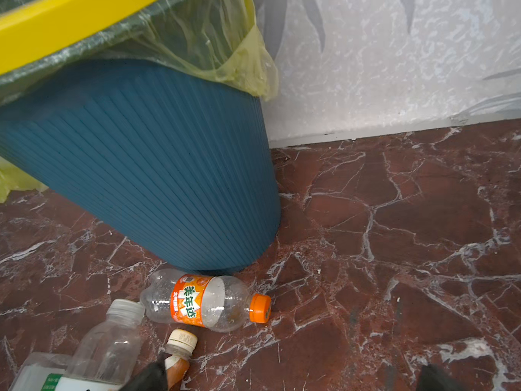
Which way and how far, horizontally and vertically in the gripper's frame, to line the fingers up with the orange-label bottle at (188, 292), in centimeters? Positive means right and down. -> -11.4, 11.0
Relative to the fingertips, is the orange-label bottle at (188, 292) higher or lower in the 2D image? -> higher
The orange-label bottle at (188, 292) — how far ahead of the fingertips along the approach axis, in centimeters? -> 17.6
